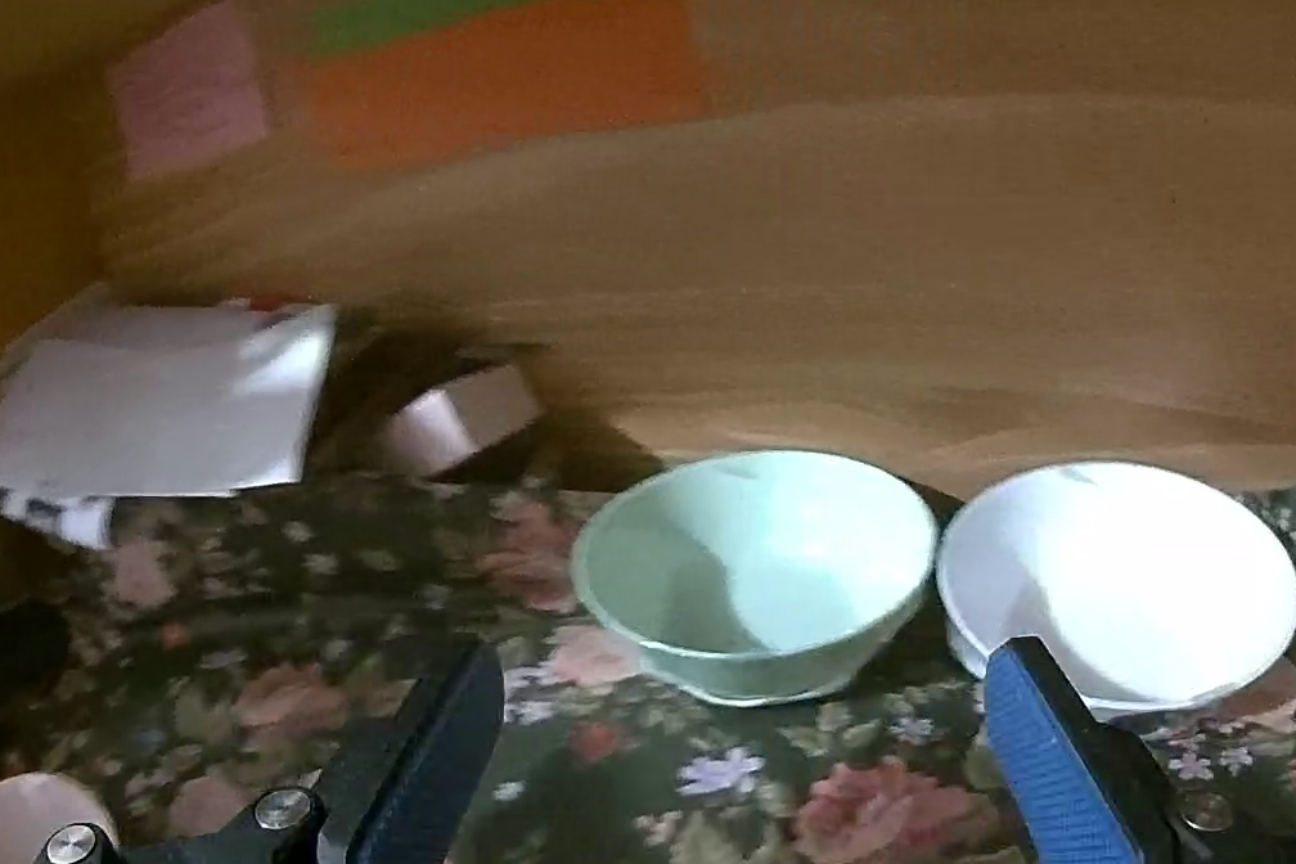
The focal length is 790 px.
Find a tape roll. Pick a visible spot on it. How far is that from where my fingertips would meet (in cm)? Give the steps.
Where the fingertips would meet: at (746, 668), depth ≈ 12.9 cm
Tape roll: at (467, 410), depth ≈ 35.1 cm
Forward = object depth − fingertip depth = 35.1 − 12.9 = 22.2 cm
Right of the fingertips ≈ -12.7 cm
Down from the fingertips ≈ -5.5 cm
Straight-line distance = √(forward² + right² + down²) = √(22.2² + (-12.7)² + (-5.5)²) = 26.2 cm
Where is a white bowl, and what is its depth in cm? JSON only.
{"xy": [1123, 584], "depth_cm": 31.7}
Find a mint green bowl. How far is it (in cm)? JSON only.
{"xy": [763, 577], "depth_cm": 37.3}
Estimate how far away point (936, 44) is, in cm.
26.9
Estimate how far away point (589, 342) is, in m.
0.385
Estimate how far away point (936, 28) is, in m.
0.265
